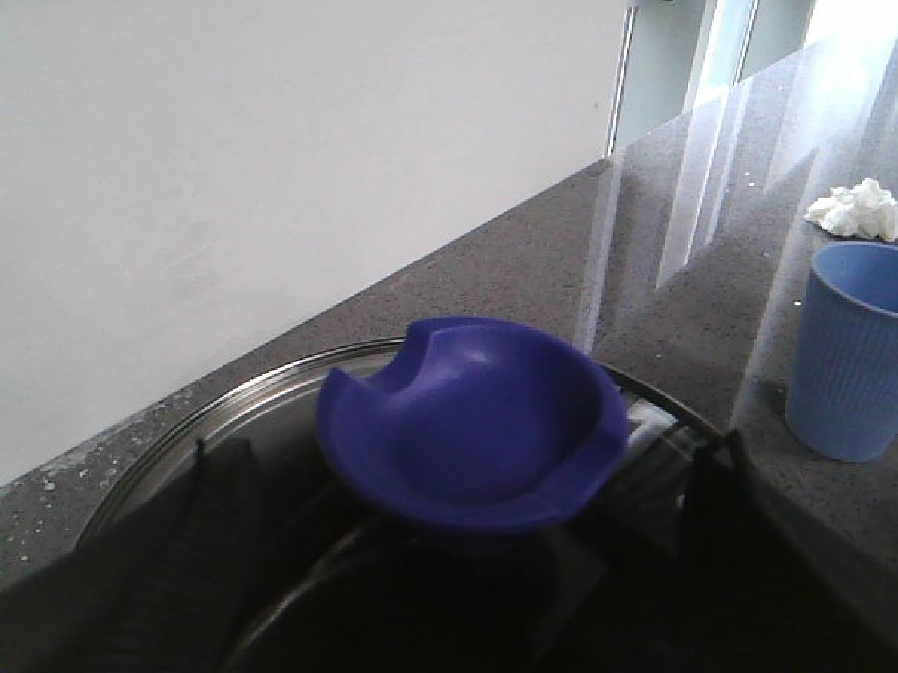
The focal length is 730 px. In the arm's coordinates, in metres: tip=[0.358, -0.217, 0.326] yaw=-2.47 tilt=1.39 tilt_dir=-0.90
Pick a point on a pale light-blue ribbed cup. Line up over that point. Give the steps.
Pale light-blue ribbed cup: pixel (873, 345)
Spot straight below the gripper: (471, 521)
Gap right in the picture ~ 0.206 m
Gap up in the picture ~ 0.219 m
Picture right, in the arm's axes = (cos(yaw), sin(yaw)) = (cos(-2.47), sin(-2.47)) = (-0.783, -0.622)
Picture up, in the arm's axes = (-sin(yaw), cos(yaw)) = (0.622, -0.783)
Move = gap right * picture right + gap up * picture up = 0.206 * (-0.783, -0.622) + 0.219 * (0.622, -0.783) = (-0.025, -0.300) m
Goal = tip + move = (0.358, -0.217) + (-0.025, -0.300) = (0.333, -0.517) m
Distance to move = sqrt((-0.025)**2 + (-0.300)**2) = 0.301 m
Lined up already (within 0.02 m)? 0.301 >= 0.02, so no
